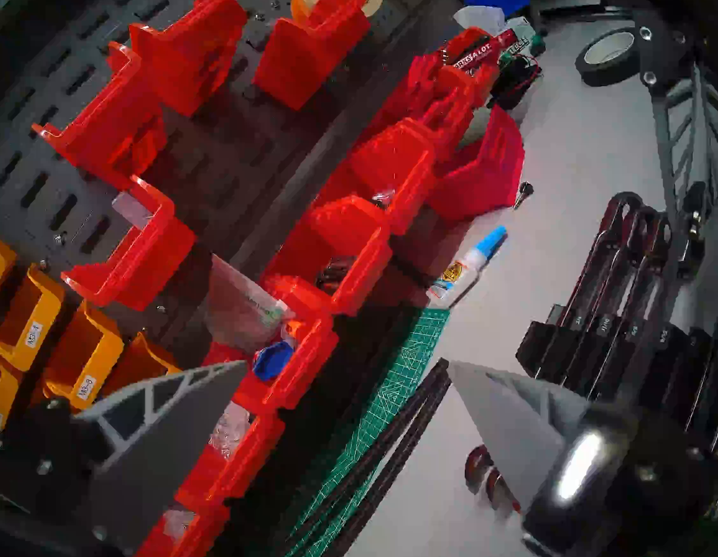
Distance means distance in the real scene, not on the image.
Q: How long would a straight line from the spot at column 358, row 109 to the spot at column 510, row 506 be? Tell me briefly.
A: It's about 0.533 metres.
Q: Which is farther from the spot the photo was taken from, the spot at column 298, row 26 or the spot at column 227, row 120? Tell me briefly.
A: The spot at column 227, row 120 is further away.
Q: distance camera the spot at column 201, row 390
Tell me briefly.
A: 0.082 metres from the camera.
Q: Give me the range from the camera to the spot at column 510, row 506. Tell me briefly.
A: Looks like 0.177 metres.
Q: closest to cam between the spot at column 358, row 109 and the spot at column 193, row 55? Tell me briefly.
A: The spot at column 193, row 55 is closest.
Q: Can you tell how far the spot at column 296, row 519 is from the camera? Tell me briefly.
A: 0.307 metres, roughly.
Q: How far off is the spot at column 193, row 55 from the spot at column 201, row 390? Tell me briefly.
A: Somewhere around 0.311 metres.
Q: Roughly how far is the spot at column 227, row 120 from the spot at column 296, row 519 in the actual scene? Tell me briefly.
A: Close to 0.502 metres.
